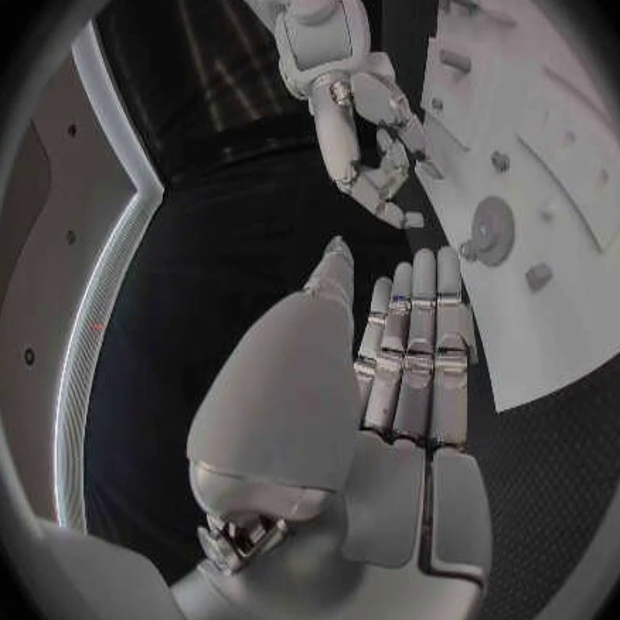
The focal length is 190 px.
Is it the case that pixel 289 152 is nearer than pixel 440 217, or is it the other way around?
pixel 440 217

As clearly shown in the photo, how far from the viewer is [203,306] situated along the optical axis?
770 millimetres

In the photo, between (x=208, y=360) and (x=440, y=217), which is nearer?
(x=440, y=217)

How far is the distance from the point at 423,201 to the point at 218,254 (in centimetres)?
88.2

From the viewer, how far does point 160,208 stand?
1.198m

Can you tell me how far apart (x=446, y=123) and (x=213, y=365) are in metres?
0.816

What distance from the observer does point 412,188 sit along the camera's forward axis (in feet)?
1.148

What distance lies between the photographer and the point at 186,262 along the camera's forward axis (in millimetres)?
901

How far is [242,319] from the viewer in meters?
0.714

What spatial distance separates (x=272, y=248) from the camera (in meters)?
0.836

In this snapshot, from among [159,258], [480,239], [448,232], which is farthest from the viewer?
[159,258]

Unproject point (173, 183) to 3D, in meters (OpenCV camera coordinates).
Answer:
(-1.122, -0.826, 1.221)

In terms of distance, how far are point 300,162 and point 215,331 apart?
0.987 meters

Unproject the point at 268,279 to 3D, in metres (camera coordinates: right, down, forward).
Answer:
(-0.170, -0.100, 0.768)

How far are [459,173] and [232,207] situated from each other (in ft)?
3.646

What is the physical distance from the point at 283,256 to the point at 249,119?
946mm

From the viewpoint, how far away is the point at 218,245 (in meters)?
0.906

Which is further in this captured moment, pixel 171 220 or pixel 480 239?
pixel 171 220

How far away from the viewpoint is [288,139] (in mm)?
1199

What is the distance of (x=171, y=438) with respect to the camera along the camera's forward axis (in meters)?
0.559

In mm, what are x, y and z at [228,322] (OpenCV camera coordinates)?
(-320, 36, 719)

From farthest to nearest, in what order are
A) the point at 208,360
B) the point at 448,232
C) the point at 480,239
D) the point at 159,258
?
the point at 159,258 → the point at 208,360 → the point at 448,232 → the point at 480,239

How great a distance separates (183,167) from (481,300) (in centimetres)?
178.2
